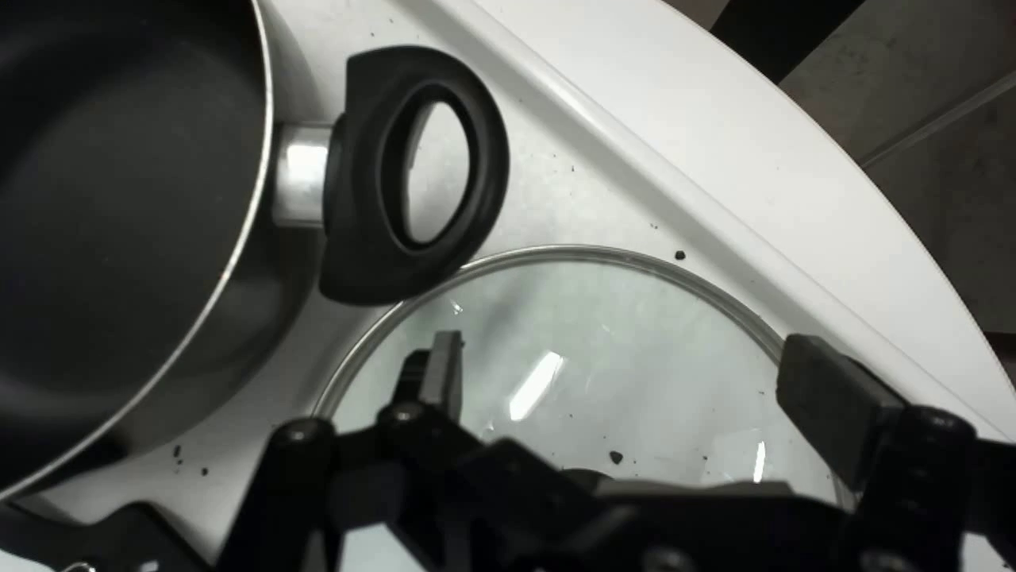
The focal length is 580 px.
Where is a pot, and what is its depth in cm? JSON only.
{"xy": [128, 198], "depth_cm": 29.4}
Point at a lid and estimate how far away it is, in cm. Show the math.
Location: (602, 318)
Edge pixels: (572, 467), (609, 247)
Size in the image = sqrt((609 - 572)**2 + (467 - 247)**2) = 223 px
Actual size ~ 10.3 cm
Depth = focal length * actual size / size in the image = 580 * 10.3 / 223 = 26.8 cm
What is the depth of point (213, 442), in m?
0.273
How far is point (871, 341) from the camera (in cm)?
25.0
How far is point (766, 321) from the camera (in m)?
0.270
